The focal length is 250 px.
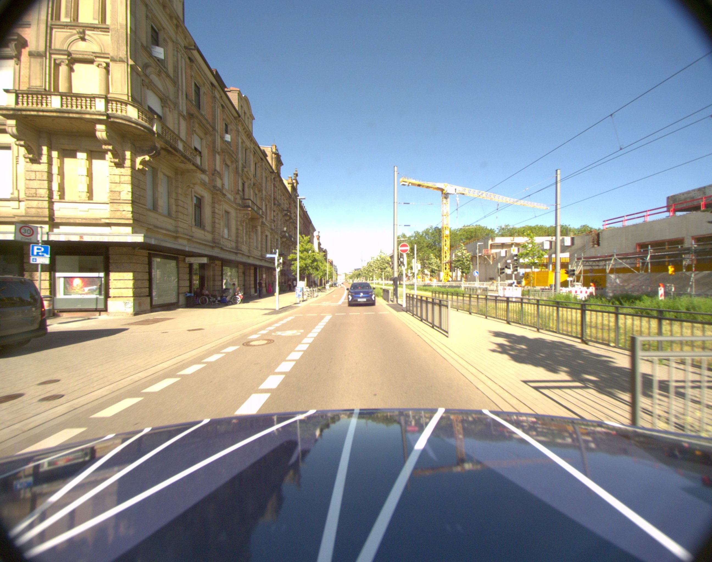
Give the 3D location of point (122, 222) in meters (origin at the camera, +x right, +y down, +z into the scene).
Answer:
(-10.21, -2.67, 10.85)

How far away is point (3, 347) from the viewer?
17.3 ft

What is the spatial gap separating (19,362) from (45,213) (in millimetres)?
9134

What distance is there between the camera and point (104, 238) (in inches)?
369

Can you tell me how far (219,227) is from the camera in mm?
19013

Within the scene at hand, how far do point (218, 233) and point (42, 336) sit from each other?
1399cm

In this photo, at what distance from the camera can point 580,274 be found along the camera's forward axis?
28555 millimetres

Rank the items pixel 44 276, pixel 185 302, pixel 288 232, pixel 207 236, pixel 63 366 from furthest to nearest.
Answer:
1. pixel 288 232
2. pixel 207 236
3. pixel 185 302
4. pixel 44 276
5. pixel 63 366

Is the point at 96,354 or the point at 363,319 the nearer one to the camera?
the point at 96,354

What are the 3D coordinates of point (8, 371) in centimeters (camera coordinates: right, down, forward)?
(-693, 175, 497)

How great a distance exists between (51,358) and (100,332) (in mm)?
3618

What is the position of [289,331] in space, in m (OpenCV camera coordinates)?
(-2.39, 1.68, 8.80)

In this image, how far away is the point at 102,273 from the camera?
44.1ft

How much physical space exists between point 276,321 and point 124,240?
6406 millimetres

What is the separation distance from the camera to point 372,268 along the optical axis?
136 feet

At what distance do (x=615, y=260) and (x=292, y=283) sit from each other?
3749cm

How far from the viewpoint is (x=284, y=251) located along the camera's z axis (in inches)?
1394

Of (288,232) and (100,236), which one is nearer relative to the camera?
(100,236)

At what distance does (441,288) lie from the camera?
3799cm

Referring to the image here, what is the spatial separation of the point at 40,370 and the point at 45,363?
0.68 meters

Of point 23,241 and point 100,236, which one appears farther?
point 100,236

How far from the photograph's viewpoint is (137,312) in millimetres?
11409

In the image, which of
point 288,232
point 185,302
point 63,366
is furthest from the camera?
point 288,232
